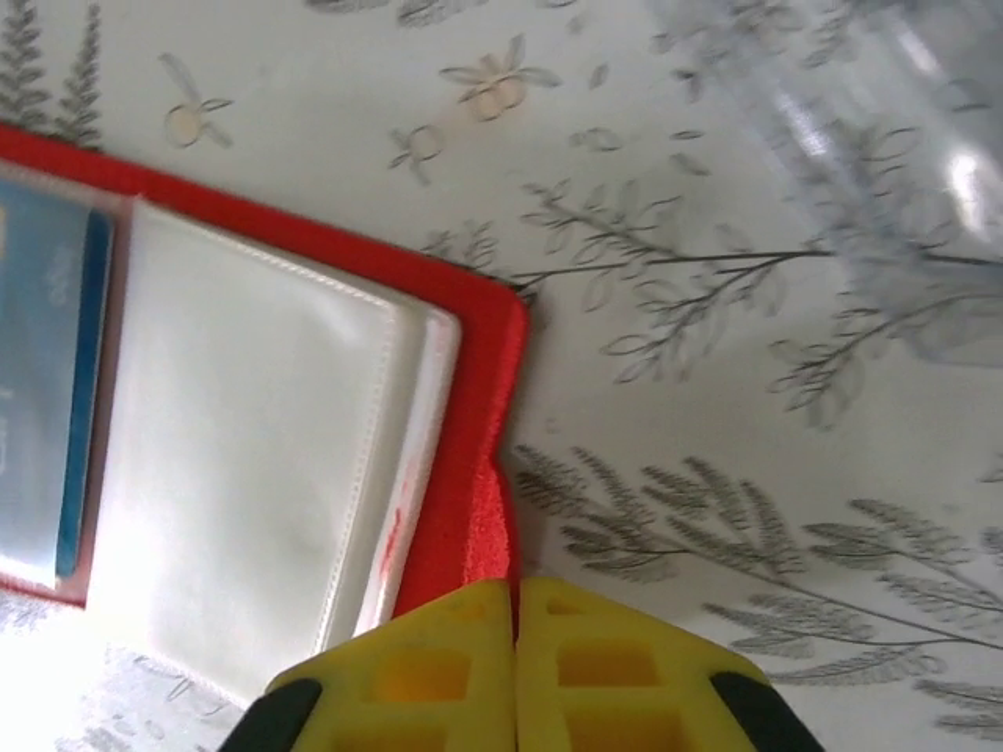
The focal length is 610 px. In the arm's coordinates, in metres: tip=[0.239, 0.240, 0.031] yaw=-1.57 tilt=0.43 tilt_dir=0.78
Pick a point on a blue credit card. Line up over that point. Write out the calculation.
Blue credit card: at (54, 238)
Where the gripper would land: (545, 556)
Gap right in the image ≈ -0.097 m
Gap up in the image ≈ 0.060 m
Image right, in the arm's axes = (cos(yaw), sin(yaw)) = (cos(-1.57), sin(-1.57)) = (0.001, -1.000)
Image up, in the arm's axes = (-sin(yaw), cos(yaw)) = (1.000, 0.001)
Move = gap right · image right + gap up · image up = -0.097 · (0.001, -1.000) + 0.060 · (1.000, 0.001) = (0.060, 0.097) m
New position = tip + move = (0.239, 0.240) + (0.060, 0.097) = (0.299, 0.337) m
Distance to move = √(0.060² + 0.097²) = 0.114 m
Lined up already (within 0.02 m)? 0.114 ≥ 0.02, so no
